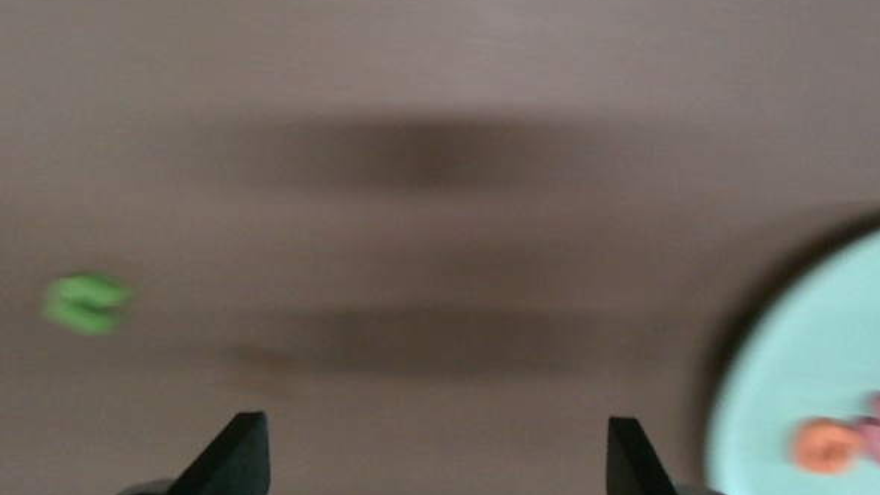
[INFO] the blue plate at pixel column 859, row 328 left or right of hand: Right.
[INFO] gripper advance to level with the blue plate: 7.8cm.
